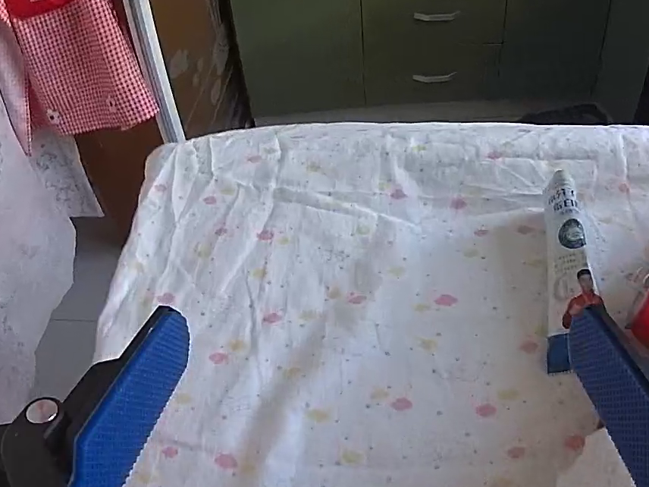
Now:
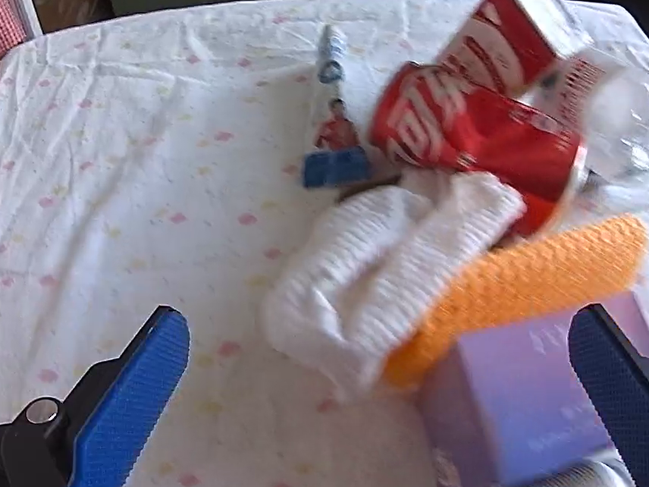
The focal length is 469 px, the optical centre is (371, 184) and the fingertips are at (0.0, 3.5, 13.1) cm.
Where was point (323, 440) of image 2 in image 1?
out of view
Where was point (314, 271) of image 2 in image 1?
out of view
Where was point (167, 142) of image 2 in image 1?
[379, 303]
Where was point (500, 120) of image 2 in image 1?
out of view
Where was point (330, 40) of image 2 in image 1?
[565, 191]
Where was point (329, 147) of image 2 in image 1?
[578, 327]
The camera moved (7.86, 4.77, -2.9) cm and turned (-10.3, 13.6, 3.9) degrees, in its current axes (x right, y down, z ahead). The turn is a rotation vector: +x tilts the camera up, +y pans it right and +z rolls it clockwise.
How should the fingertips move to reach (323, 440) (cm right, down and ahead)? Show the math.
Match in image 1: out of view, so can't triangulate
Depth ≈ 18.3 cm
Right of the camera ≈ -2.1 cm
Down from the camera ≈ 11.2 cm
From the fingertips = (right, down, depth) − fingertips = (-2.1, 11.2, 18.3) − (0.0, 3.5, 13.1) = (-2.1, 7.7, 5.2) cm
Is that point where the fingertips would close? no
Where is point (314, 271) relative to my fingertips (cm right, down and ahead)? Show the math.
Match in image 1: out of view, so can't triangulate
Depth ≈ 16.3 cm
Right of the camera = (x − centre x) × depth / focal length = (314 − 371) × 16.3 / 469 = -2.0 cm
Down from the camera = (y − centre y) × depth / focal length = (271 − 184) × 16.3 / 469 = 3.0 cm
From the fingertips = (right, down, depth) − fingertips = (-2.0, 3.0, 16.3) − (0.0, 3.5, 13.1) = (-2.0, -0.5, 3.2) cm
Is that point where the fingertips would close? no
